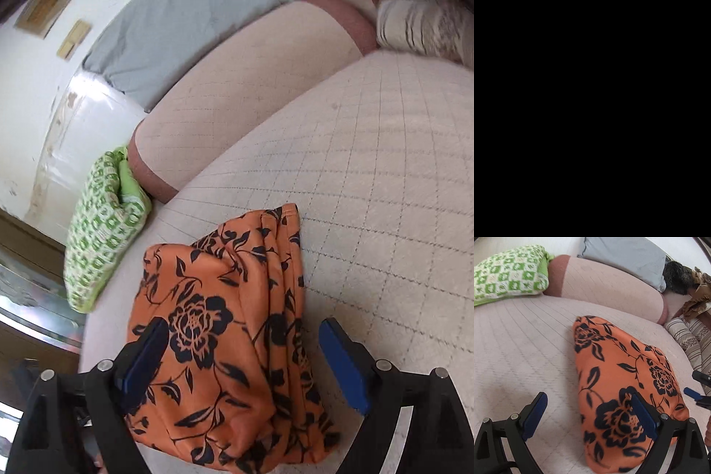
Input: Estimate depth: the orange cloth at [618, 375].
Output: 14.3 centimetres
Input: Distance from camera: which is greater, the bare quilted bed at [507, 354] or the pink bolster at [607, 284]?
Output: The pink bolster
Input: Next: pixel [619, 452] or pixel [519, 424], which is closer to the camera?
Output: Pixel [519, 424]
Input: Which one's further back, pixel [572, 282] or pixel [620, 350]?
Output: Pixel [572, 282]
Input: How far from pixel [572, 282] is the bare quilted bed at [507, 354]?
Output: 41.4 centimetres
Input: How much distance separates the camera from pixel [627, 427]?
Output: 9.8 centimetres
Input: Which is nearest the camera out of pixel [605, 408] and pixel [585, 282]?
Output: Pixel [605, 408]
